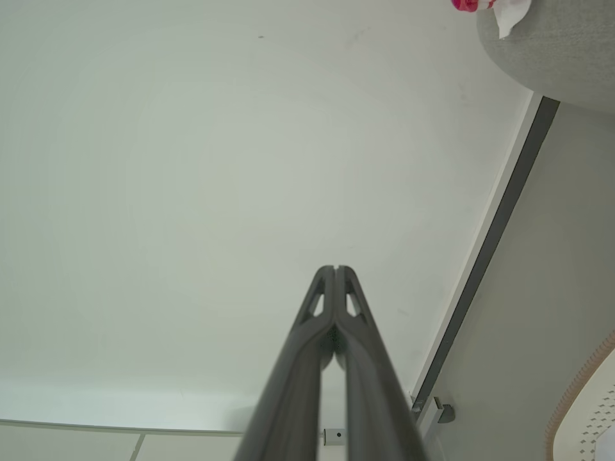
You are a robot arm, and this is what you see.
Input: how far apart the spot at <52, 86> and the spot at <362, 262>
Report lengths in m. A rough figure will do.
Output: 0.71
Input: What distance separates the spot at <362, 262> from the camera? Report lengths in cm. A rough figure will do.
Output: 79
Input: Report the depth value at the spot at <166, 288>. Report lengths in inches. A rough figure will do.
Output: 33
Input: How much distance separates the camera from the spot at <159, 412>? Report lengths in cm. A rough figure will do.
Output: 109
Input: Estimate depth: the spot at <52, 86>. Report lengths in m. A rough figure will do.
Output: 0.62
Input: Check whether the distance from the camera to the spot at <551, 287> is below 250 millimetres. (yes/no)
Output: no
